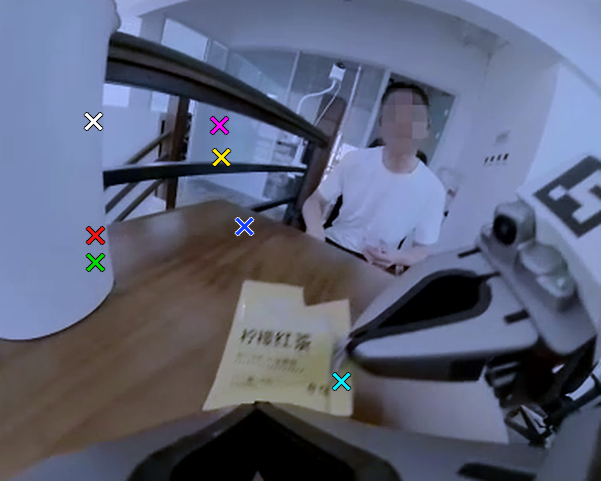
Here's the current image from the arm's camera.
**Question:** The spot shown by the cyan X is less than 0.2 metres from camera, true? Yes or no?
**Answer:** Yes.

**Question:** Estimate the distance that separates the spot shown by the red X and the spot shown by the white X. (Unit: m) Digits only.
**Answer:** 0.088

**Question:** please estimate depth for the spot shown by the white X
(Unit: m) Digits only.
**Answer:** 0.116

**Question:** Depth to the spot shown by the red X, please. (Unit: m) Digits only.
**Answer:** 0.138

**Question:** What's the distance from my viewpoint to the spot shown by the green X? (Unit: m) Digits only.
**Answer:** 0.139

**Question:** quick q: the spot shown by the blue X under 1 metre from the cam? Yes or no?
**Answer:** Yes.

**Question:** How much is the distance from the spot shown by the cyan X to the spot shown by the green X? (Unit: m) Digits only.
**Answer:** 0.204

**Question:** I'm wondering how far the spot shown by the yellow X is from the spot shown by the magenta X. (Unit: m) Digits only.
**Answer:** 0.590

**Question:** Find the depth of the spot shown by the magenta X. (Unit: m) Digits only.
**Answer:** 3.827

